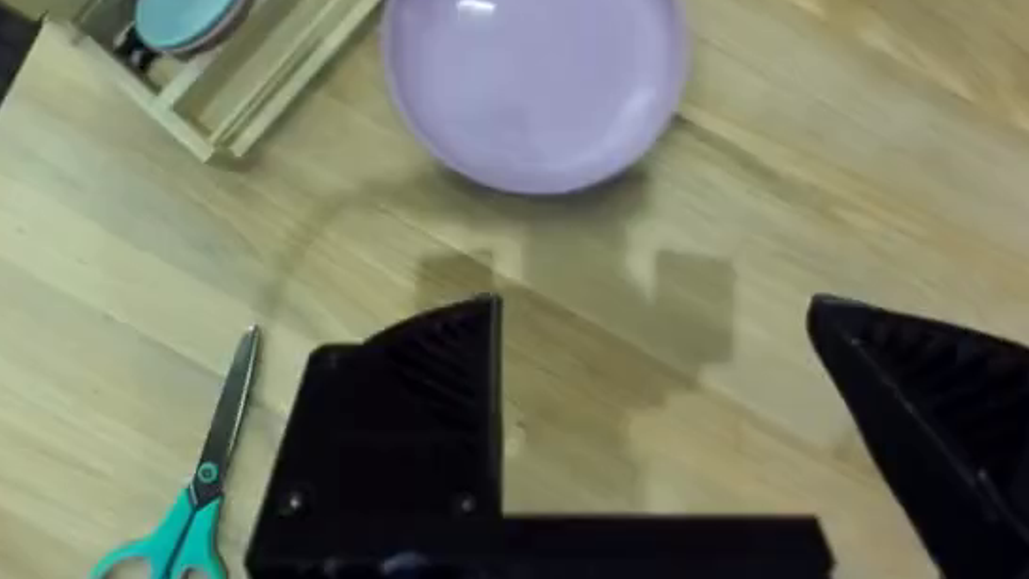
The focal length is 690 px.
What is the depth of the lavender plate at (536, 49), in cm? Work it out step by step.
Actual size ~ 17.5 cm
Edge pixels: (387, 62), (686, 62)
Size in the image = 686 - 387 = 299 px
Distance from the camera = focal length * actual size / size in the image = 690 * 17.5 / 299 = 40.4 cm
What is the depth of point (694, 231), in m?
0.424
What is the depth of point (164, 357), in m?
0.424
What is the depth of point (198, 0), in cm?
40.0
